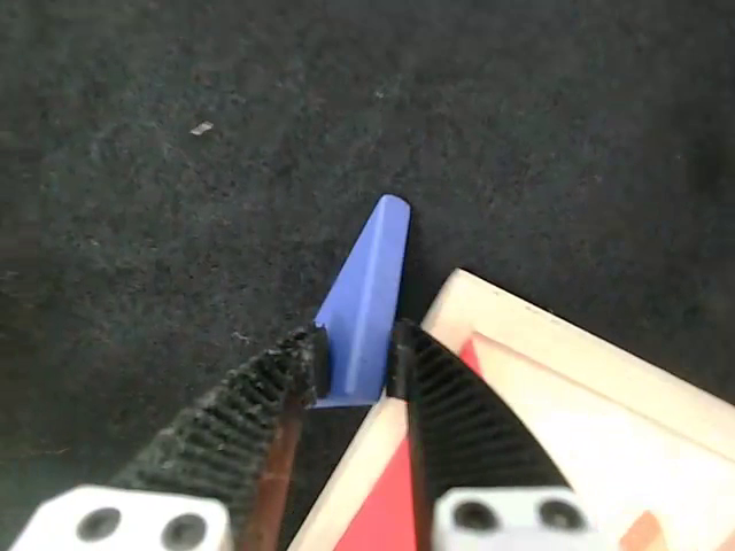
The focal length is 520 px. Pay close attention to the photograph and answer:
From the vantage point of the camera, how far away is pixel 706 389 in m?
0.135

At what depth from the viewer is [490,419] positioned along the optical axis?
0.097 m

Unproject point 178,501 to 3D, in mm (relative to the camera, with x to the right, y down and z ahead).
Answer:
(-29, 33, 76)

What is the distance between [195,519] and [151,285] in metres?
0.072

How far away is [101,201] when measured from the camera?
0.123m

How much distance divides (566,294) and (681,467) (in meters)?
0.063

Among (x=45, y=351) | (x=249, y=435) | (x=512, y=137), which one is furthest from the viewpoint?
(x=45, y=351)

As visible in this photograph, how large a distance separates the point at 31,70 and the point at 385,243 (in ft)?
0.283

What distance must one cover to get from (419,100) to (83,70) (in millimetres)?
73

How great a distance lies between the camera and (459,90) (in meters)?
0.111

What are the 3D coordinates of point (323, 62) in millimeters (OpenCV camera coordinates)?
(-12, -45, 110)

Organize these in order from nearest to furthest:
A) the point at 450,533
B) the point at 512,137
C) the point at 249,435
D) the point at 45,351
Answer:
the point at 450,533 → the point at 249,435 → the point at 512,137 → the point at 45,351

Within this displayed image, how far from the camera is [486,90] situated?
0.364 ft

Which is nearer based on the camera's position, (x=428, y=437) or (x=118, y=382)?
(x=428, y=437)

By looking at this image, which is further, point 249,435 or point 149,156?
point 149,156

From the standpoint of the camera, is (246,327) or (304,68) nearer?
(304,68)

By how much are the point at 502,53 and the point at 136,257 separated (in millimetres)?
97

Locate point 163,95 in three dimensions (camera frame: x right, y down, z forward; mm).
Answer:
(-47, -39, 114)

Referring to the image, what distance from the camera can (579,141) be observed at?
0.114 metres

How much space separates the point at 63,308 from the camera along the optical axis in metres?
0.134

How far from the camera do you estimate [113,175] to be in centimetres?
12.1

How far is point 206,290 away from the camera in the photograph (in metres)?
0.131

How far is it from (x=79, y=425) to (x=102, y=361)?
2.4 cm
